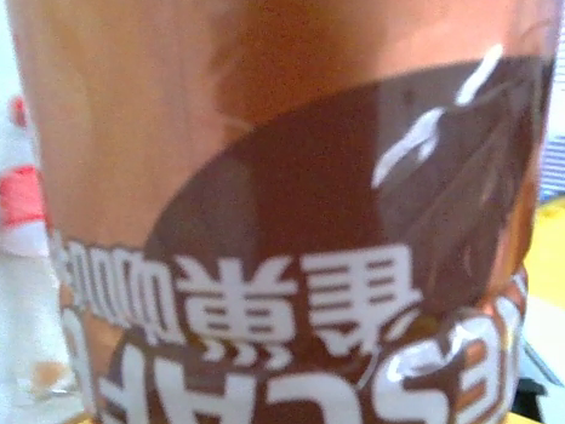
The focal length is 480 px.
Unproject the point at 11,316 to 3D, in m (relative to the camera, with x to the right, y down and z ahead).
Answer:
(-0.195, 0.076, 0.344)

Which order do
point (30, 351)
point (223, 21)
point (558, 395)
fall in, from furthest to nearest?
point (558, 395)
point (30, 351)
point (223, 21)

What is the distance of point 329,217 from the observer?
0.164ft

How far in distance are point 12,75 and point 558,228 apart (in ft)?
1.52

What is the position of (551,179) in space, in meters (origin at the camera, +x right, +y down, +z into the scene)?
(0.347, -0.042, 0.601)

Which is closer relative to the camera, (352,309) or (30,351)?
(352,309)

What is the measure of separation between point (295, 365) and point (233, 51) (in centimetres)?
3.3

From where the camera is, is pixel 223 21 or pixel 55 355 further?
pixel 55 355

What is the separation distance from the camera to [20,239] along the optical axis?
333mm

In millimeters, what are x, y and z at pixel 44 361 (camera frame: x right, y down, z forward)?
(-169, 106, 338)

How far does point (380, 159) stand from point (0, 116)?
0.46m

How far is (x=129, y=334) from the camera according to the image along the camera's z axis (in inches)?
2.19

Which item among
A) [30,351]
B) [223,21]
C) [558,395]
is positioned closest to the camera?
[223,21]

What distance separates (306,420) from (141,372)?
19 millimetres

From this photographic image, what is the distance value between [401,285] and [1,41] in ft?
1.71

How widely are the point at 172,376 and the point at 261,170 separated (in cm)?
2.4

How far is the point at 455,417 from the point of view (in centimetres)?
5.3

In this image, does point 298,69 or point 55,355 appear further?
point 55,355

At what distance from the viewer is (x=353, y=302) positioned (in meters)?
0.05

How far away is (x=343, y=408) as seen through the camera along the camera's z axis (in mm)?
50

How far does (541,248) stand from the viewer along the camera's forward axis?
0.664ft

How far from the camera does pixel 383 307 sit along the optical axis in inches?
2.06

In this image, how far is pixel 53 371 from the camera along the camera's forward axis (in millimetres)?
334
